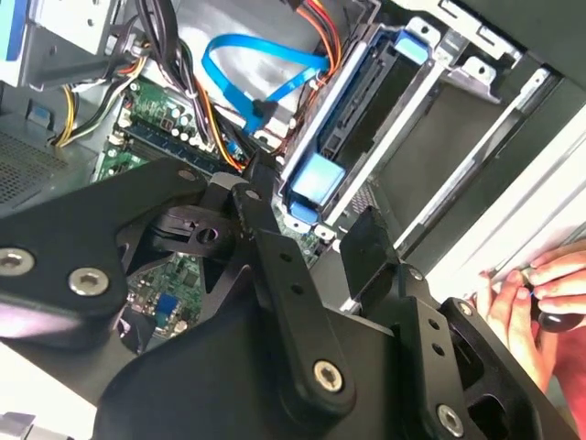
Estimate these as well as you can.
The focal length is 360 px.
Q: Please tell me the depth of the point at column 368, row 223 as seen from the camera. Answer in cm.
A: Approximately 15.0 cm.
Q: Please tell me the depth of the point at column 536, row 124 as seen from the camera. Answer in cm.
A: Approximately 17.6 cm.
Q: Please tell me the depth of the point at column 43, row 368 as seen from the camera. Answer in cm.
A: Approximately 5.8 cm.
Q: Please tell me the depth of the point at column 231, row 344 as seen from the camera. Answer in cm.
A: Approximately 7.0 cm.
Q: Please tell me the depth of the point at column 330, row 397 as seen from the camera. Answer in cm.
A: Approximately 6.0 cm.
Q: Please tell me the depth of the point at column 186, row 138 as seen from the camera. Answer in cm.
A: Approximately 33.9 cm.
